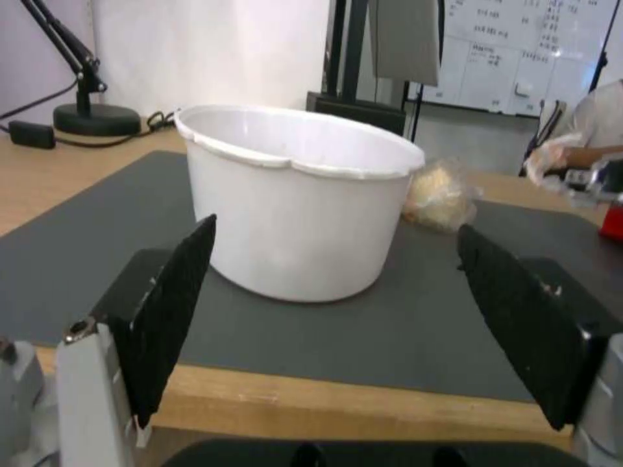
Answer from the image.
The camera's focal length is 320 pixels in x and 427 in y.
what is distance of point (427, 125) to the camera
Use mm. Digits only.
2884
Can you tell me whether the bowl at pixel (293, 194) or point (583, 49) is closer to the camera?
bowl at pixel (293, 194)
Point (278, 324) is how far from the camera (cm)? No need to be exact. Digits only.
23
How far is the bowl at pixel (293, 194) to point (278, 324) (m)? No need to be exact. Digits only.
0.08
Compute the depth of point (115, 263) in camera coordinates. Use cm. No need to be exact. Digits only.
26
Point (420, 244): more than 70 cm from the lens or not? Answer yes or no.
no
